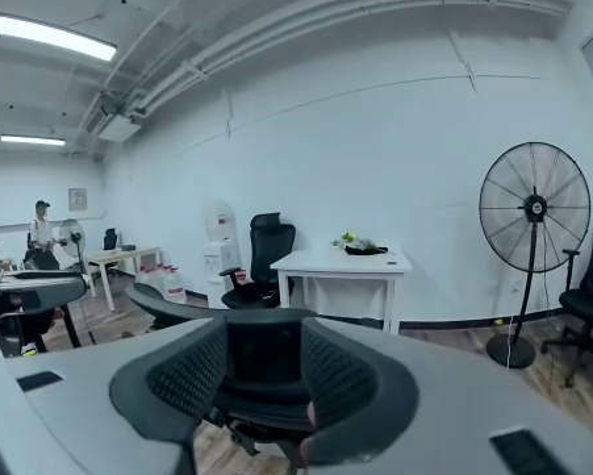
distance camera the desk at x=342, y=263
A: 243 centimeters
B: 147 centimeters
B
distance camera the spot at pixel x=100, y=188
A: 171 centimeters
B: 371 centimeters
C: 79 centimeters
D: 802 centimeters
B
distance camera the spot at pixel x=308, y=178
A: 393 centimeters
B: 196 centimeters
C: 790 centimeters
B
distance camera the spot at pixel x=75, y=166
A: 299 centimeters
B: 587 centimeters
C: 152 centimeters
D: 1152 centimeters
A
